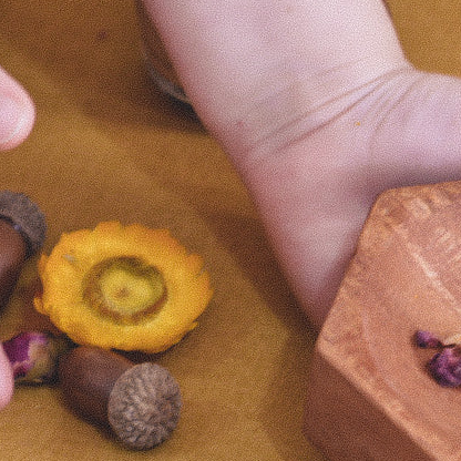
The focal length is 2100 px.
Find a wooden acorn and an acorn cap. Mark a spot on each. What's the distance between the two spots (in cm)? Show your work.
Wooden acorn: at (1, 246), depth ≈ 47.9 cm
Acorn cap: at (144, 406), depth ≈ 44.0 cm
Gap in the image plane ≈ 4.8 cm
Depth gap = 47.9 - 44.0 = 3.9 cm
Straight-line distance = sqrt(gap in the image plane^2 + depth gap^2) = sqrt(4.8^2 + 3.9^2) = 6.2 cm
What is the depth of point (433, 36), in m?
0.558
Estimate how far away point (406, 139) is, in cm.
46.5
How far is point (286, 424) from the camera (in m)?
0.454
